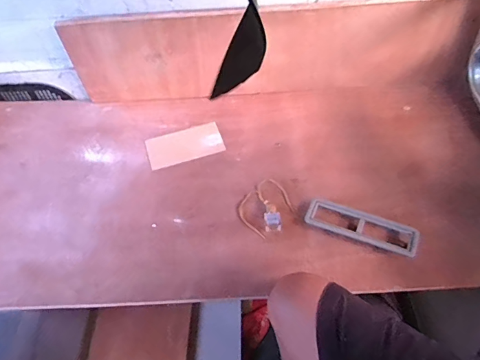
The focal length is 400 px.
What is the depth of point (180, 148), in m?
0.968
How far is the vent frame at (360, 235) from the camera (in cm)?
79.8
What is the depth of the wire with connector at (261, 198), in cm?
85.8
